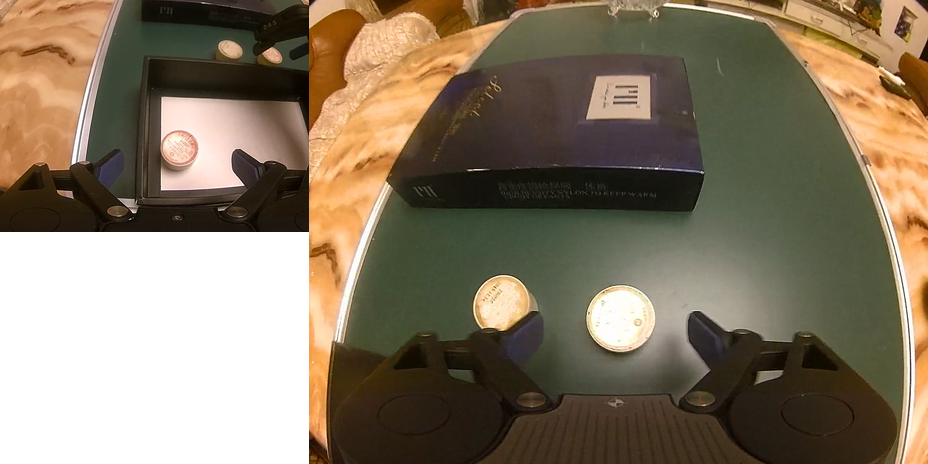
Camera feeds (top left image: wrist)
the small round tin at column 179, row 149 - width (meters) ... 0.039
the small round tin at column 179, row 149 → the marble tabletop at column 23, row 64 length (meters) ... 0.325
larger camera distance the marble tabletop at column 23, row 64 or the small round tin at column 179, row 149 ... marble tabletop
